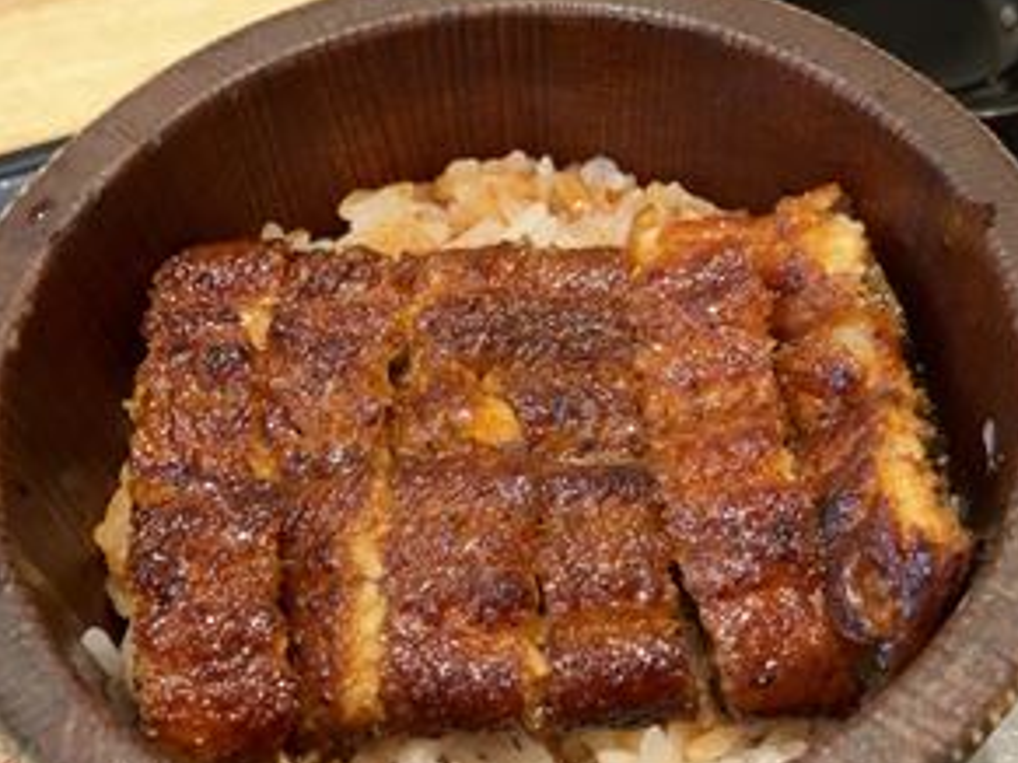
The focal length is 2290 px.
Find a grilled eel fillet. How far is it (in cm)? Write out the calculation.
Position in the image: (526, 484)
Opposite edges: (134, 519), (925, 449)
Size in pixels = √((925 − 134)² + (519 − 449)²) = 794 px
Physical size ≈ 11.4 cm
Distance = focal length × physical size / size in pixels = 2290 × 11.4 / 794 = 32.9 cm
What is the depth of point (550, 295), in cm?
35.3
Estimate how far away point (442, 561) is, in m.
0.321
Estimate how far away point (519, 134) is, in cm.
38.0
